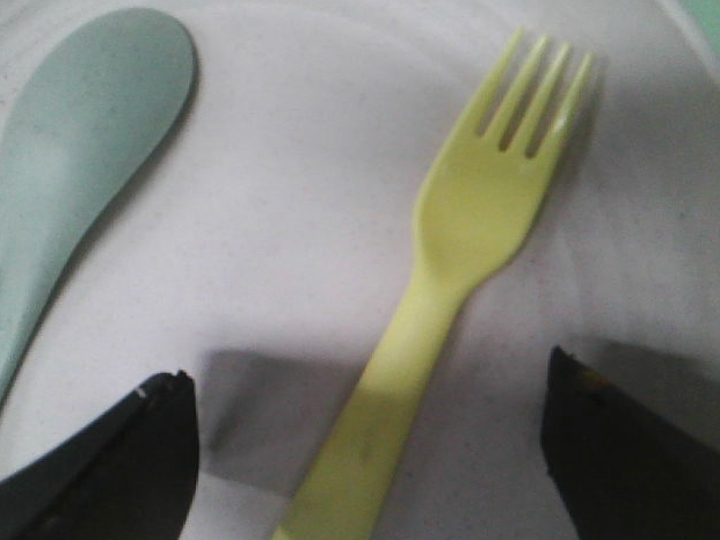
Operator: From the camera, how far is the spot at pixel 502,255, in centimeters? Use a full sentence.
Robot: The depth of the spot at pixel 502,255 is 12.6 cm.
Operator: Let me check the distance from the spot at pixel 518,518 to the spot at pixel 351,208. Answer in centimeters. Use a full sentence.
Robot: Measured point to point, the spot at pixel 518,518 and the spot at pixel 351,208 are 8.0 cm apart.
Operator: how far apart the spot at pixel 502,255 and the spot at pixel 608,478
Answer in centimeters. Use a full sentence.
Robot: The Euclidean distance from the spot at pixel 502,255 to the spot at pixel 608,478 measures 5.2 cm.
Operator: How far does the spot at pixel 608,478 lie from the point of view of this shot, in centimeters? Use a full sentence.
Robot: The spot at pixel 608,478 sits 8.8 cm from the camera.
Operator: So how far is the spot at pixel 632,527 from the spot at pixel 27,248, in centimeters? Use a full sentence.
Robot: As the crow flies, the spot at pixel 632,527 to the spot at pixel 27,248 is 14.5 cm.
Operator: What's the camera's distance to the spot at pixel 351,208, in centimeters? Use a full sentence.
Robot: The depth of the spot at pixel 351,208 is 14.0 cm.
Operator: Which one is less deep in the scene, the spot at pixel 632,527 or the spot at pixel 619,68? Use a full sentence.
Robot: Of the spot at pixel 632,527 and the spot at pixel 619,68, the lower depth value goes to the spot at pixel 632,527.
